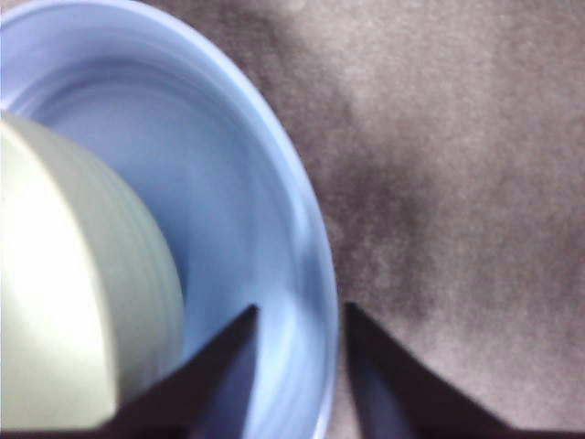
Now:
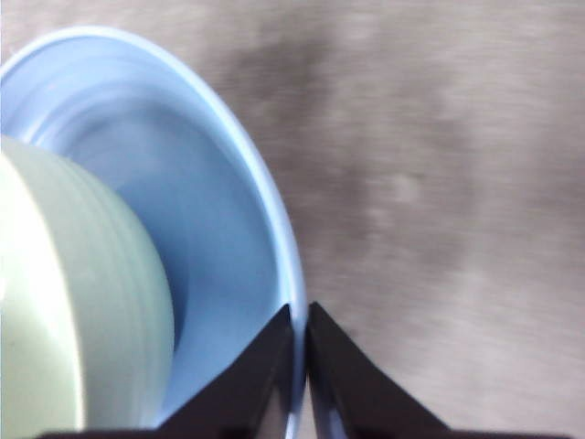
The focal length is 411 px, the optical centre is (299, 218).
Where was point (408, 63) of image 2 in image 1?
out of view
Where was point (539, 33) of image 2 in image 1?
out of view
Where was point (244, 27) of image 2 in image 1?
out of view
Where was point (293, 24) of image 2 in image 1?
out of view
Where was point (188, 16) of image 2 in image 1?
out of view
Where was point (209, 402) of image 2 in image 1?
on the gripper
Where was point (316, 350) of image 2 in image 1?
on the gripper
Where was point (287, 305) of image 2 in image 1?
on the gripper
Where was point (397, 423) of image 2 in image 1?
on the gripper
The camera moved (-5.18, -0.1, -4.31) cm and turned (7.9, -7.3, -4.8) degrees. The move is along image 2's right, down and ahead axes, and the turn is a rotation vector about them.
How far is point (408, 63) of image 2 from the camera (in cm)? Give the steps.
Match in image 1: out of view, so can't triangulate
Estimated depth ~ 20.1 cm
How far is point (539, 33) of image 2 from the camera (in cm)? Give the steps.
Match in image 1: out of view, so can't triangulate
Estimated depth ~ 17.5 cm
